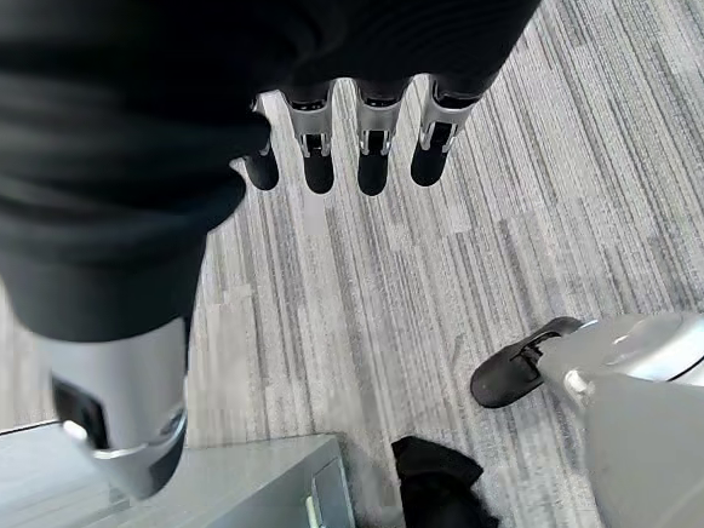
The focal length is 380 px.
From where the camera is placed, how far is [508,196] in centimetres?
60.9

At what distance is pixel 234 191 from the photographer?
63mm

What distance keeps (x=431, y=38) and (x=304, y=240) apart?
0.648m

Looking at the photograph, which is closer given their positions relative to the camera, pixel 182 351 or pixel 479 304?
pixel 182 351

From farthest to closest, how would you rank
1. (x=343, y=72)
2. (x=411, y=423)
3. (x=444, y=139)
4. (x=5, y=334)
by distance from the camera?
(x=5, y=334), (x=411, y=423), (x=444, y=139), (x=343, y=72)

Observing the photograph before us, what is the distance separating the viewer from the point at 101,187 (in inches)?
1.82

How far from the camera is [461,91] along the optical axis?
104 mm

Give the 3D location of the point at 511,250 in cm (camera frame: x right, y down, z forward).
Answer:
(24.5, -2.2, 59.6)

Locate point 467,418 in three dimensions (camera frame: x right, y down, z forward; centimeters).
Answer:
(17.4, 23.5, 58.3)

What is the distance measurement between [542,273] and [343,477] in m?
0.436

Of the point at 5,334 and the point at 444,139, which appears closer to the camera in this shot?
the point at 444,139

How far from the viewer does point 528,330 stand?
0.572m

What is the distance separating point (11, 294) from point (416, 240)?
2.011ft

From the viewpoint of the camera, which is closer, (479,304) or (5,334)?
(479,304)

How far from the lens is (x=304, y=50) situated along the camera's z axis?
0.205 ft

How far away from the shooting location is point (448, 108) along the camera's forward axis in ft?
0.406

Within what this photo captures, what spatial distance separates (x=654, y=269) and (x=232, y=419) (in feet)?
2.421

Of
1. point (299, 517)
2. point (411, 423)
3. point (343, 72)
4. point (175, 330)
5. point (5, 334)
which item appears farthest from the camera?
point (5, 334)

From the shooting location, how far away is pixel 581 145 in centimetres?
59.1

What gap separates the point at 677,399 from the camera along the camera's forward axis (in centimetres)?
18.3

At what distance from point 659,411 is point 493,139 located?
52.9 cm

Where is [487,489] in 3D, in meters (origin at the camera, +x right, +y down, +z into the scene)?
(0.199, 0.333, 0.563)

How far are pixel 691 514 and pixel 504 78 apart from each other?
2.158ft
